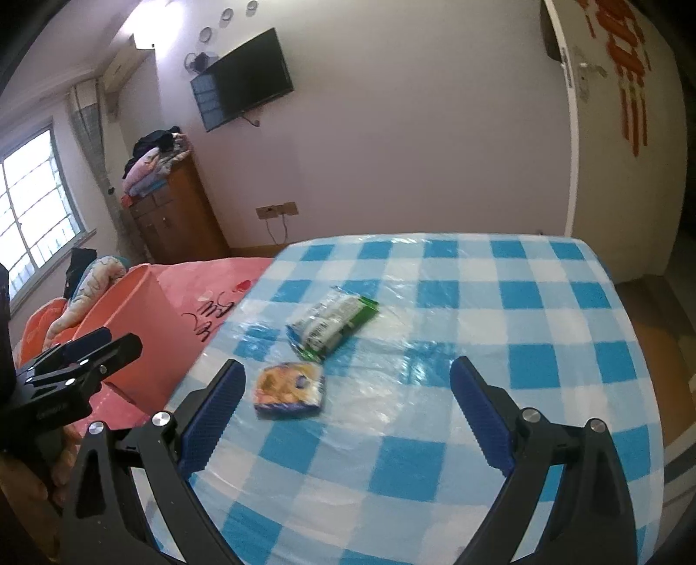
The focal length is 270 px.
| pixel <531, 422> camera depth (centimeters) | 6 |
| pixel <523, 294> depth (from camera) (centimeters) | 30 |
| estimated depth of pixel <553, 343> (centimeters) | 23 |
| pixel <490, 108> depth estimate (centimeters) | 91 |
| pixel <558, 226> range from camera (centimeters) | 113 |
| dist pixel <523, 294> to pixel <553, 343> (centimeters) | 9 |
| Euclidean pixel <490, 108>–pixel <347, 102> (centimeters) | 71 |
| closer to camera (pixel <347, 102> vs pixel <363, 354>) | pixel <363, 354> |
